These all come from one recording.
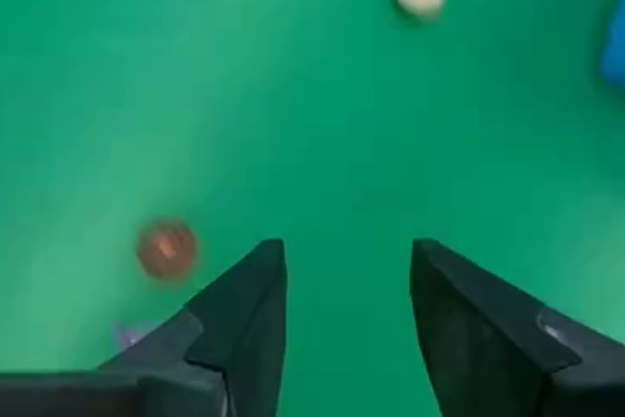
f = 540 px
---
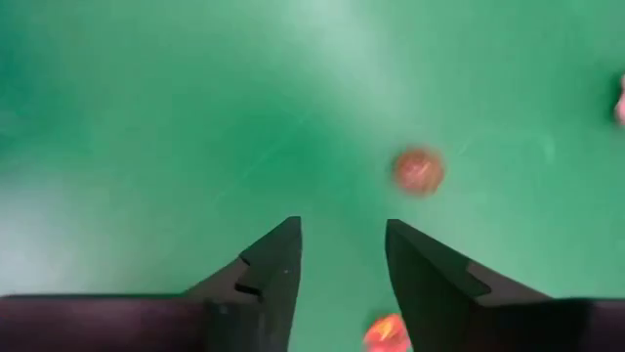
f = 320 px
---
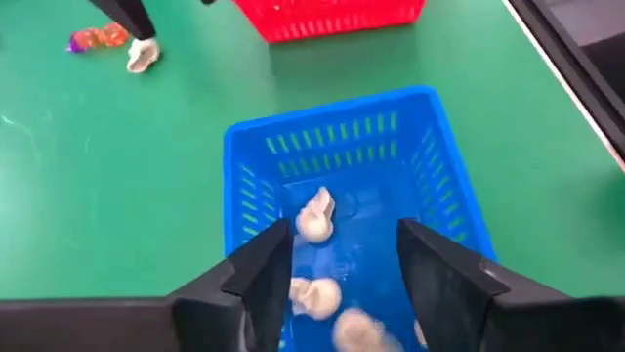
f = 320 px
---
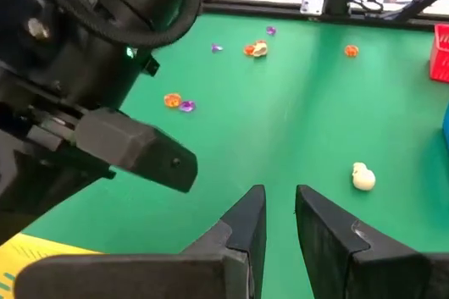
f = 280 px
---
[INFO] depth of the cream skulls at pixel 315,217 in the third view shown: 18 centimeters
